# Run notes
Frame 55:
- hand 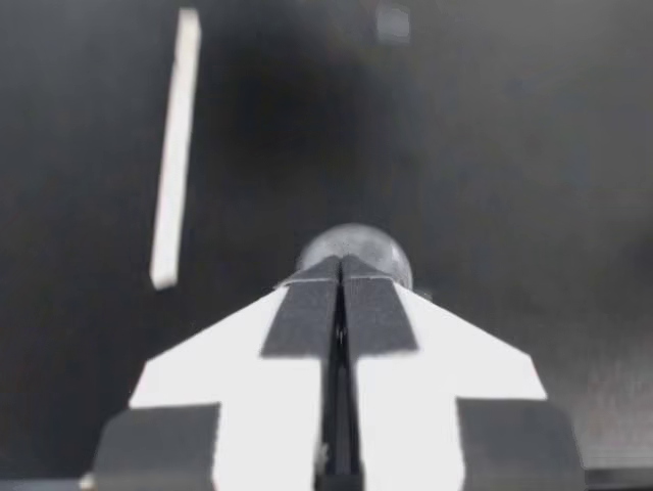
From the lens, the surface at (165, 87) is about 30.0 cm away.
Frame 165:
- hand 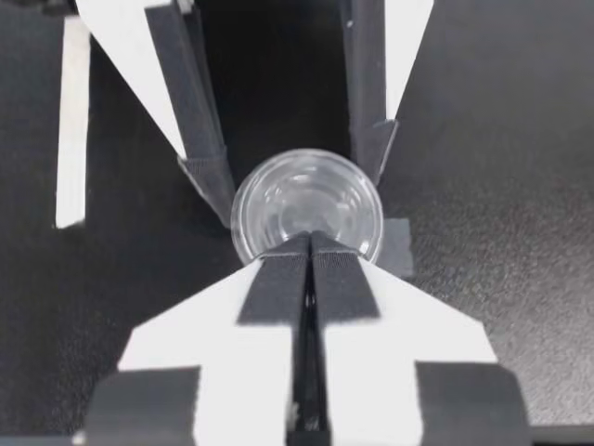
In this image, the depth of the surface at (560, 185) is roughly 21.4 cm.
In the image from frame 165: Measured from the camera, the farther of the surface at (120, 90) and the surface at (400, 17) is the surface at (120, 90).
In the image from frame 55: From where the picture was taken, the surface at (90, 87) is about 29.3 cm away.
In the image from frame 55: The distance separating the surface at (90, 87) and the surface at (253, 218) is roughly 9.7 cm.
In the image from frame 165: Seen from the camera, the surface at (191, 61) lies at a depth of 14.1 cm.
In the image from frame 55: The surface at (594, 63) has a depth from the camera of 34.8 cm.
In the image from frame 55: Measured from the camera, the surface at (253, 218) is 28.2 cm away.
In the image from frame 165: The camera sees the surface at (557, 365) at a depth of 20.0 cm.
